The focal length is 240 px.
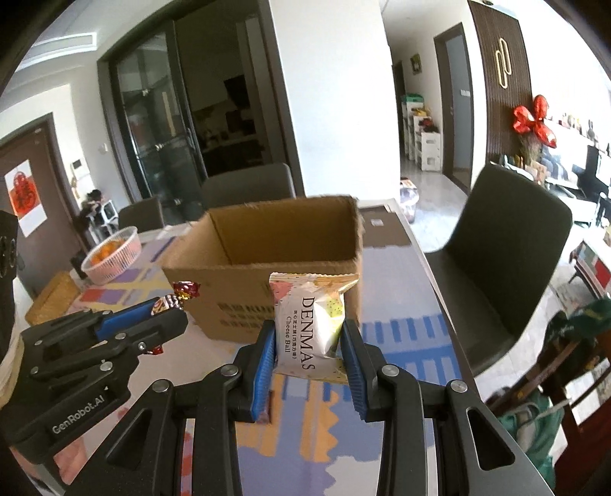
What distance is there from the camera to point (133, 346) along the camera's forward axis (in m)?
0.091

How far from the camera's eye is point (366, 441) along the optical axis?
190 millimetres

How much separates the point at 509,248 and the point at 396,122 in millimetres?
990

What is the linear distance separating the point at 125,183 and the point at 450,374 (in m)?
2.320

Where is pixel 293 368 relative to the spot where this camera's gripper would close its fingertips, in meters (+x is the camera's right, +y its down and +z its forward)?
(-0.008, 0.012, -0.028)

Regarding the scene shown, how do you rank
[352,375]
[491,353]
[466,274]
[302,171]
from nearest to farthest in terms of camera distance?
1. [352,375]
2. [491,353]
3. [466,274]
4. [302,171]

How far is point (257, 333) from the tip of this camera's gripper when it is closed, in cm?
18.4

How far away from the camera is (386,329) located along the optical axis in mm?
303

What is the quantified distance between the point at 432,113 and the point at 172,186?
11.580 feet

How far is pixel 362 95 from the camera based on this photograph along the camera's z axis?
101.8 centimetres

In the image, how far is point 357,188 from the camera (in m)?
1.370

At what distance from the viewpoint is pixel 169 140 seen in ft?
4.530

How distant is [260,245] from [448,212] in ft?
7.206

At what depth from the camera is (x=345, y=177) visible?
4.383 feet

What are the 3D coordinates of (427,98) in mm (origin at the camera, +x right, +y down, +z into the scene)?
(1821, -2534, 2624)

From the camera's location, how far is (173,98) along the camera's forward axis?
115.7 cm

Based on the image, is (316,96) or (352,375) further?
(316,96)

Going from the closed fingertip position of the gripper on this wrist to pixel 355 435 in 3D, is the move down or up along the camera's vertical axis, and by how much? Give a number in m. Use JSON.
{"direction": "down", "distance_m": 0.147}

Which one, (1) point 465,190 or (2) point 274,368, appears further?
(1) point 465,190

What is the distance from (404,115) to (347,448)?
4277 millimetres

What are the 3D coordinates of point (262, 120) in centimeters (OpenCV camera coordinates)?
(-32.3, -98.1, 138.7)

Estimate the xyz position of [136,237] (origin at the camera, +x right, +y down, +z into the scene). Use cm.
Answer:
(-57.4, -8.4, 63.0)

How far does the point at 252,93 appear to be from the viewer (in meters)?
1.263

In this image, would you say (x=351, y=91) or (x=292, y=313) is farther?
(x=351, y=91)

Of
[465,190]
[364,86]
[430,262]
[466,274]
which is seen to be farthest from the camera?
[465,190]

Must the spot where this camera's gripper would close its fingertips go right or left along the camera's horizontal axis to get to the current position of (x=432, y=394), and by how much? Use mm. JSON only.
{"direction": "right", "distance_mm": 42}

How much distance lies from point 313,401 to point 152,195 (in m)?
2.153
